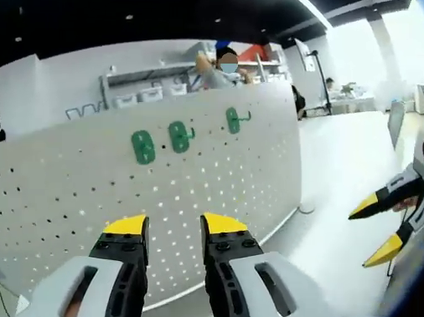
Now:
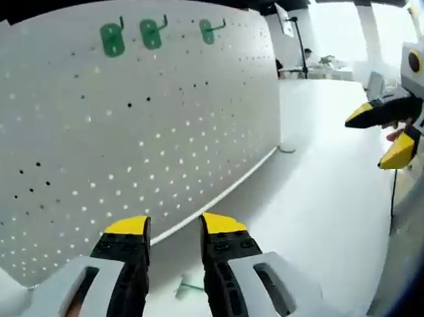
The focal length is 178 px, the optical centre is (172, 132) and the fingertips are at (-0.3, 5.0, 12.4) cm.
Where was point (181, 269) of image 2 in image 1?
out of view
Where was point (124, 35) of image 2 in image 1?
[154, 142]
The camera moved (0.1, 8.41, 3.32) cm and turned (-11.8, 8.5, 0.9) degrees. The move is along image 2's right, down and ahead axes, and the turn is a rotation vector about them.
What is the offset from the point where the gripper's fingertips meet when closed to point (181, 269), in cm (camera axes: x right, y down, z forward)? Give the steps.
Same point in image 1: out of view, so can't triangulate
Depth by eye: about 20.4 cm
Right of the camera: about 1.4 cm
Down from the camera: about 20.1 cm
From the fingertips = (right, down, depth) - fingertips = (1.4, 20.1, 20.4) - (-0.3, 5.0, 12.4) = (1.7, 15.1, 8.0) cm
Would the fingertips close on that exact spot? no
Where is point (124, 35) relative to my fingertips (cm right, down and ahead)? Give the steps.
Same point in image 1: (154, 142)
Lens distortion: too large to triangulate
Depth by eye: about 18.7 cm
Right of the camera: about -5.8 cm
Down from the camera: about -11.7 cm
From the fingertips = (right, down, depth) - fingertips = (-5.8, -11.7, 18.7) - (-0.3, 5.0, 12.4) = (-5.5, -16.7, 6.3) cm
Would the fingertips close on that exact spot? no
